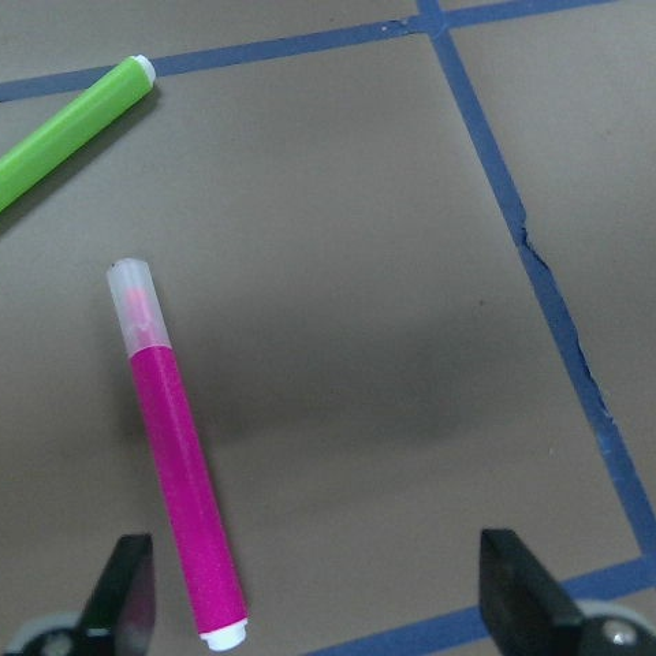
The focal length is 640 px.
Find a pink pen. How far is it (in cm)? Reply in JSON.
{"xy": [192, 509], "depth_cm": 20.2}
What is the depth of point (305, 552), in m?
0.21
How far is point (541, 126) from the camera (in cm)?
27.3
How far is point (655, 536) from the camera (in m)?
0.21
